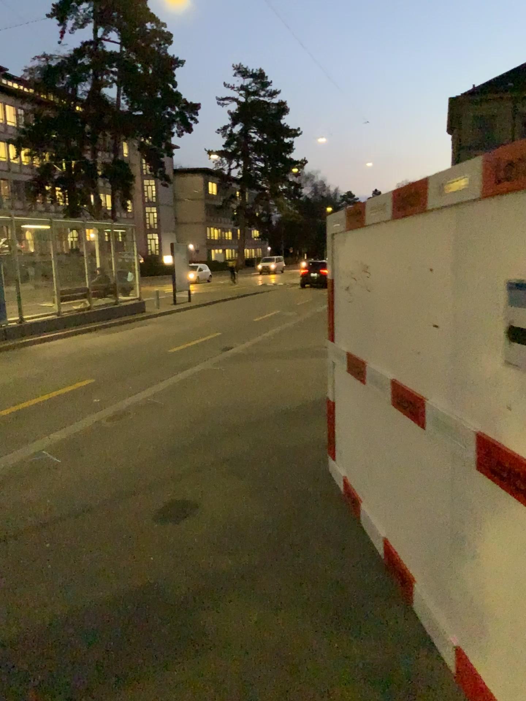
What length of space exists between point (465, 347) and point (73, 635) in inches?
90.1

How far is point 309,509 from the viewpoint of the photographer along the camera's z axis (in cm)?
414

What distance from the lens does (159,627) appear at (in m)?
2.88

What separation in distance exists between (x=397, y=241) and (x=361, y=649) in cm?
198

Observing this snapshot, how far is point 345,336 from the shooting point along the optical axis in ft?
13.3

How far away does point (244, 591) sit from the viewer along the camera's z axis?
3.15m

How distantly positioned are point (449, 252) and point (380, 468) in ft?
5.18

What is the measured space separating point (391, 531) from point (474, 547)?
108 centimetres

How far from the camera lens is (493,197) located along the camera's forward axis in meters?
1.99

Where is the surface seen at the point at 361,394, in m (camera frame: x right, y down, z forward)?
(0.65, 0.34, 3.81)

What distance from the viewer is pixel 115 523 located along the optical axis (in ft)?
13.1

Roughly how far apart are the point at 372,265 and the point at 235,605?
2050 millimetres

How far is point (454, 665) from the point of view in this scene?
2.44m

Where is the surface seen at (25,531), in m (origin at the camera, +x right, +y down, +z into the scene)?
(-1.59, 1.26, 3.90)

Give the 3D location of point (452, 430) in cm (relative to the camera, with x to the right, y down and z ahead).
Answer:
(79, 36, 242)

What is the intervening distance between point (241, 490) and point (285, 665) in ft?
6.46

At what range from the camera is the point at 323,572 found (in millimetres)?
3305

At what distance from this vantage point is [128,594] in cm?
317
